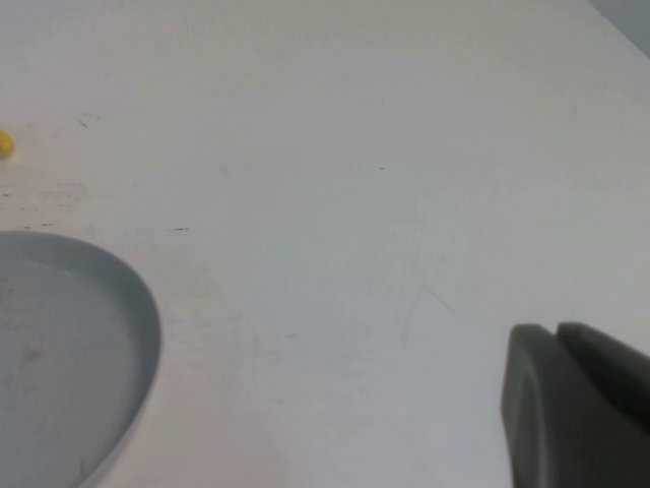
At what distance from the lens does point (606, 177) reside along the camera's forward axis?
43.4 cm

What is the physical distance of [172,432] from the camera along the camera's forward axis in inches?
10.58

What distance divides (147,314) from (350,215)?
144mm

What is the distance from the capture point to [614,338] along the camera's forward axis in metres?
0.321

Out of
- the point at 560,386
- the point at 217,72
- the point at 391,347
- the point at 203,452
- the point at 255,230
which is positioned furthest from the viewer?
the point at 217,72

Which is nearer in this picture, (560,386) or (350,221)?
(560,386)

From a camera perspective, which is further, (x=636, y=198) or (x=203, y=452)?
(x=636, y=198)

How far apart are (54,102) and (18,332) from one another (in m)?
0.244

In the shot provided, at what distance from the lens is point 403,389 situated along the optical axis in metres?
0.290

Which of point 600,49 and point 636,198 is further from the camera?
point 600,49

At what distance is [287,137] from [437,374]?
0.753 feet

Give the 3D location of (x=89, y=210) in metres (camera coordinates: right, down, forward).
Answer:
(-0.144, -0.029, 0.382)

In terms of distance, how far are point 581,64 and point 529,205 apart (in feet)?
0.804

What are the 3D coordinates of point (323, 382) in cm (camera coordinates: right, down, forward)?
(0.0, 5.9, 29.1)

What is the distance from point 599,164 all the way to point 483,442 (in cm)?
26.2

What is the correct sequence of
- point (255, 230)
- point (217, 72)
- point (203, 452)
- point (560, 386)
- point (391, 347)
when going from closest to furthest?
point (560, 386) → point (203, 452) → point (391, 347) → point (255, 230) → point (217, 72)

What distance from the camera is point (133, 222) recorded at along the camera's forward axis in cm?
37.6

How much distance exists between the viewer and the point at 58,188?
1.305 feet

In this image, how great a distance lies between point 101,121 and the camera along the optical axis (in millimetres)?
463

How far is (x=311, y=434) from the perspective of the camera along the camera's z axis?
27.0cm

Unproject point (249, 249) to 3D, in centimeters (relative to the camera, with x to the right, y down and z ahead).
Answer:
(-4.3, -0.4, 36.1)

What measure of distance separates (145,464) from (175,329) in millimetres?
74

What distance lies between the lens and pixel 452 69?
554 millimetres
